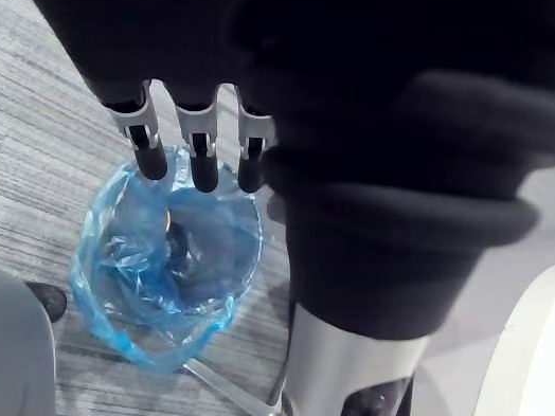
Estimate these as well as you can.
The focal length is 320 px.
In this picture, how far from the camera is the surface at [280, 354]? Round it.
Approx. 69cm
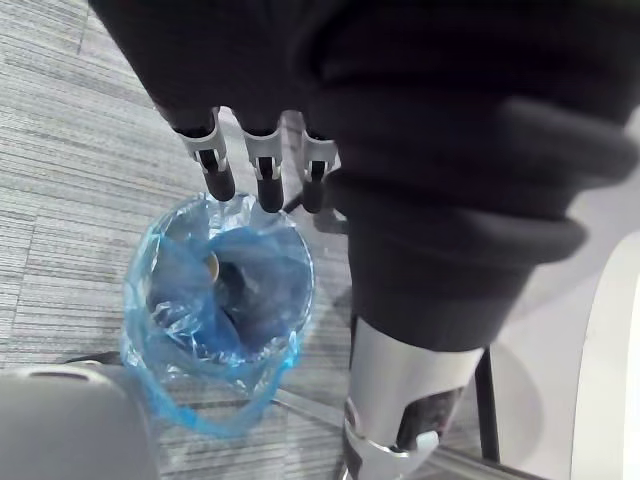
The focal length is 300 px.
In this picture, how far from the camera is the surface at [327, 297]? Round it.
Approx. 68cm
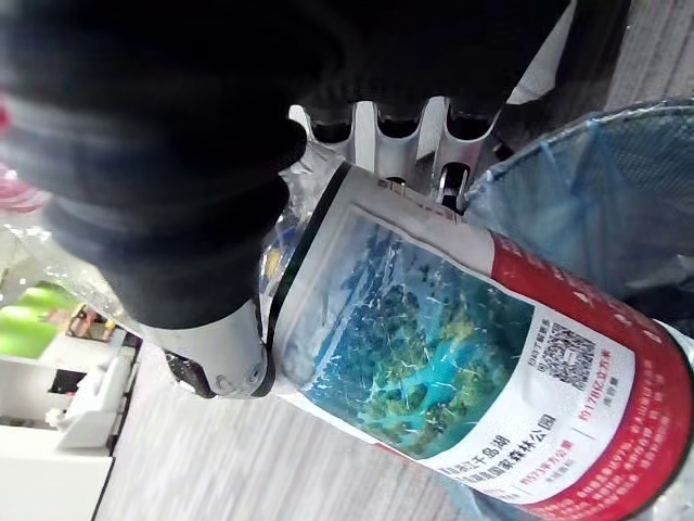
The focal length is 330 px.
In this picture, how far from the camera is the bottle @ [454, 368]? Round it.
Approx. 9cm
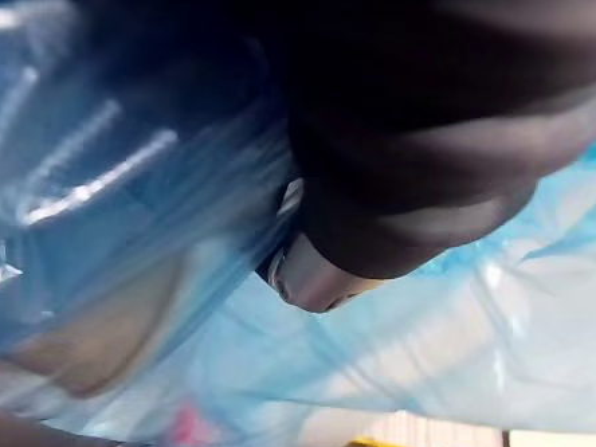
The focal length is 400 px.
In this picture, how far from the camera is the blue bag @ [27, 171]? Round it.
Approx. 8cm
